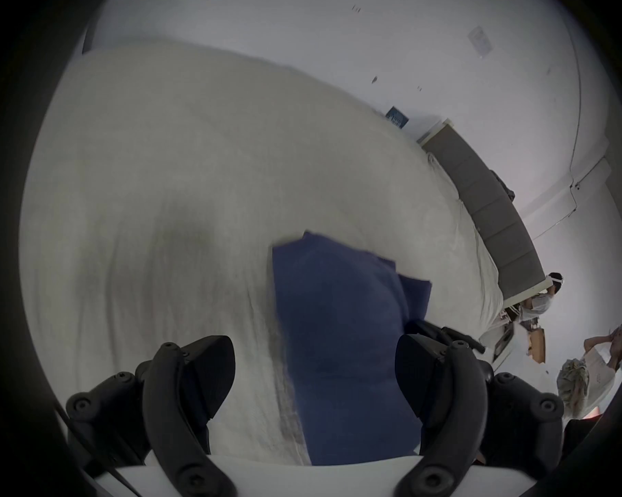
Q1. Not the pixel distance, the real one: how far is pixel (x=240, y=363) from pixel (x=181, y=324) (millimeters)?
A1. 51 millimeters

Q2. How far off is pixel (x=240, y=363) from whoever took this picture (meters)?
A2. 0.121 meters

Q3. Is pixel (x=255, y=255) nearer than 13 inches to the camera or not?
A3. yes

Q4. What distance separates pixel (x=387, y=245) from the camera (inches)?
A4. 11.3 inches

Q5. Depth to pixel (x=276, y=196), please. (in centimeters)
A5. 21.0 centimeters

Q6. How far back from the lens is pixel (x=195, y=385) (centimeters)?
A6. 5.3 centimeters

